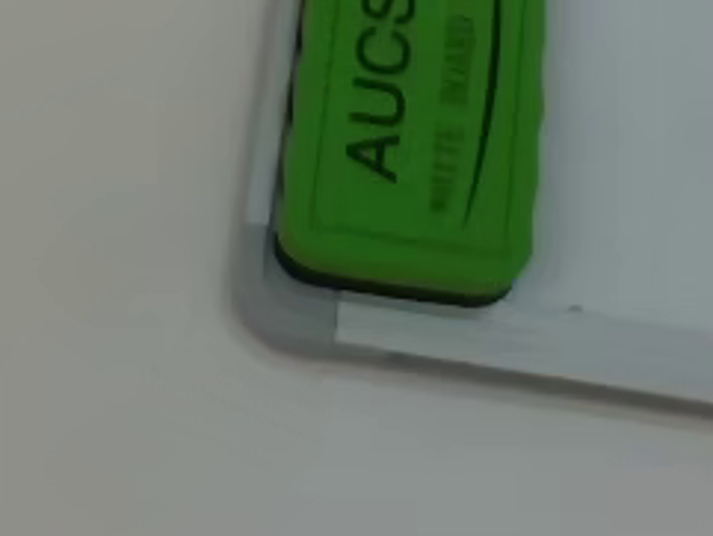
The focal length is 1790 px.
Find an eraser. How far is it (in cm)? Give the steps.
Pixel: (415, 72)
Opposite edges: (298, 58), (541, 89)
Apparent size = sqrt((541 - 298)^2 + (89 - 58)^2) = 245 px
Physical size: about 5.5 cm
Distance from the camera = focal length * physical size / apparent size = 1790 * 5.5 / 245 = 40.2 cm
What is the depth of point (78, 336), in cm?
39.4
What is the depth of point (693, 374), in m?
0.410
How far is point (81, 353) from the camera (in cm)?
39.2
